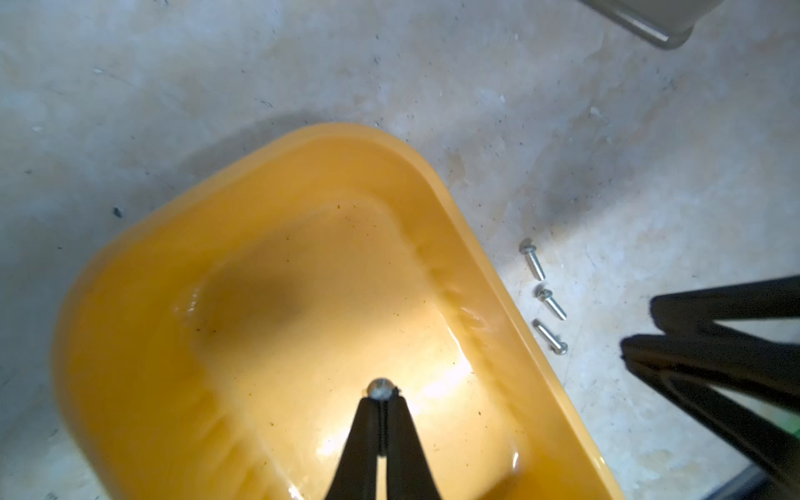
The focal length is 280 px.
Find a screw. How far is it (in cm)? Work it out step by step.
Position in the image: (559, 346)
Edges: (533, 320), (565, 353)
Size in pixels = sqrt((565 - 533)^2 + (353 - 320)^2) = 46 px
Physical size ≈ 3.0 cm
Distance from the camera = focal length * physical size / size in pixels = 280 * 3.0 / 46 = 18.3 cm
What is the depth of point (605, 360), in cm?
19.1
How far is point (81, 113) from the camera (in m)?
0.16
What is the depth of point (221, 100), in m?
0.17
